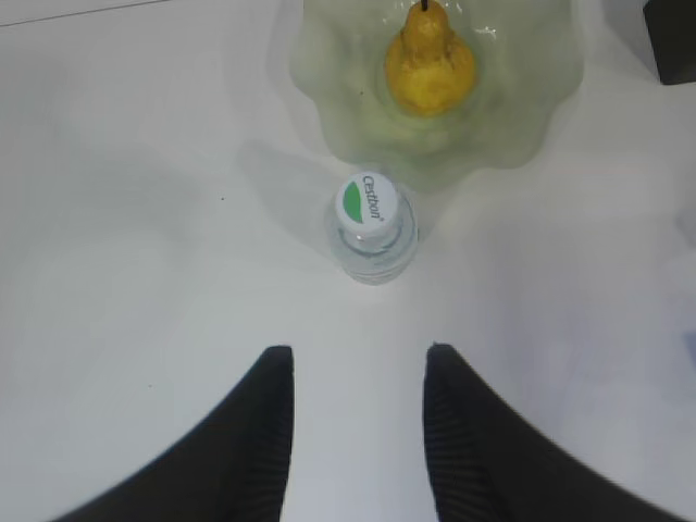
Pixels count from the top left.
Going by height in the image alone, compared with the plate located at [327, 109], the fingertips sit lower.
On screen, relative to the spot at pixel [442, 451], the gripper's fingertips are higher.
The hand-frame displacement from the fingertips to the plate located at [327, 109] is 0.8 inches left, 0.7 inches up and 13.3 inches forward.
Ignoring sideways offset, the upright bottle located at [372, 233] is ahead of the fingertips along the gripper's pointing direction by 5.7 inches.
